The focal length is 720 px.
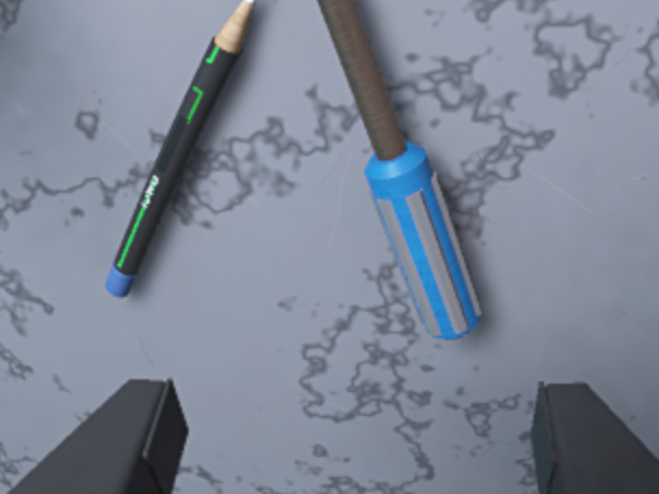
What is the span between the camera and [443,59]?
198 millimetres

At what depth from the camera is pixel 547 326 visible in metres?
0.248

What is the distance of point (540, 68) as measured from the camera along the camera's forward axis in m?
0.196

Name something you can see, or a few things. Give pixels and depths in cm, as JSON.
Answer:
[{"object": "pen", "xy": [178, 146], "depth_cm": 21.3}, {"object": "screwdriver", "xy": [395, 161], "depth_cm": 20.0}]

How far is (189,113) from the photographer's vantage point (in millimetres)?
206
